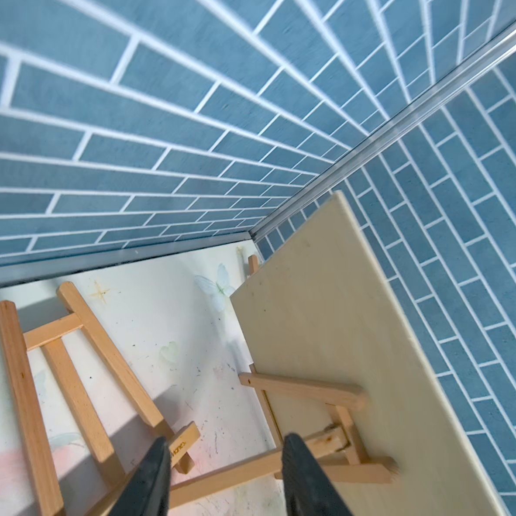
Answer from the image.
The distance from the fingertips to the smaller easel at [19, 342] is 305 mm.
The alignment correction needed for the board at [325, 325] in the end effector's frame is 113 mm right and 115 mm down.
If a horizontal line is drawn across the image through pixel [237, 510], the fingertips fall above it.
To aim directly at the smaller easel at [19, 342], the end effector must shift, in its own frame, down.
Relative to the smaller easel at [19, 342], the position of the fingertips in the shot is lower.
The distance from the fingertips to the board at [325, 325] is 266 mm.
